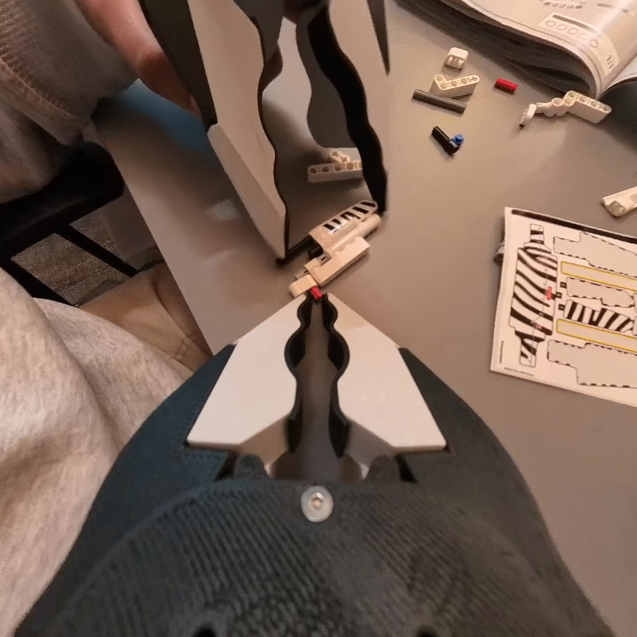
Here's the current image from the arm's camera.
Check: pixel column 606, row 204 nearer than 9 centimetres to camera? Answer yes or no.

No.

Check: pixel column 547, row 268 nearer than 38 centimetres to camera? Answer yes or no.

Yes.

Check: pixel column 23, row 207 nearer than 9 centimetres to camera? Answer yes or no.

No.

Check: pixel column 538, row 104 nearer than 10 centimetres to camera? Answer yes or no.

No.

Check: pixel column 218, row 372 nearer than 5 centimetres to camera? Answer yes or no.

No.

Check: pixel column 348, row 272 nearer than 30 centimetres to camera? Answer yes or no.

Yes.

